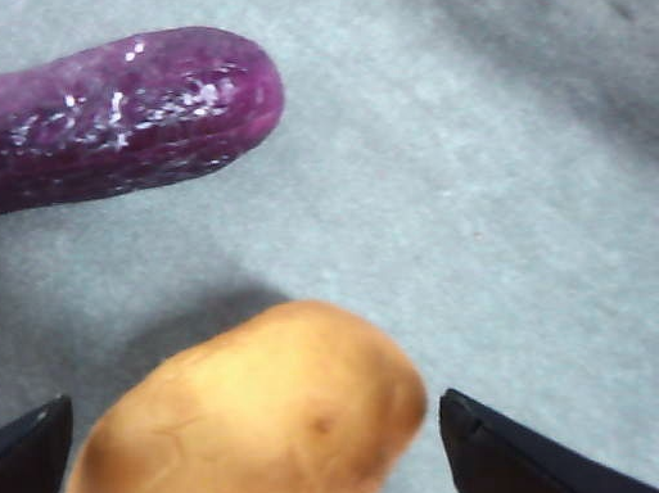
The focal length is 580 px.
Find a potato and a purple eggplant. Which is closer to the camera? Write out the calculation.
Potato: at (235, 465), depth ≈ 12.5 cm
Purple eggplant: at (152, 109), depth ≈ 16.3 cm
Compare the depths: 12.5 < 16.3
Answer: potato
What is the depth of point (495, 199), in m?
0.210
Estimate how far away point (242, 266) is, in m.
0.195
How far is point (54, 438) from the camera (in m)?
0.119
